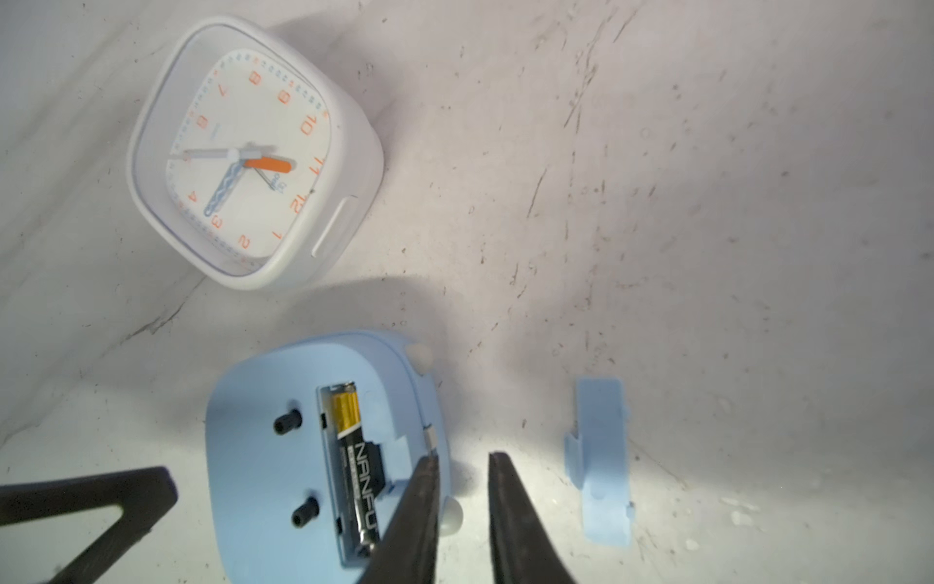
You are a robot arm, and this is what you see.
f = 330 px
The lateral shift required before the jaws line up with the white clock is 3 inches left.
The fingertips would come level with the white clock after a forward move of 3 inches.
The TCP, moving up or down in the tool frame to center on the white clock, needs to go 3 inches up.
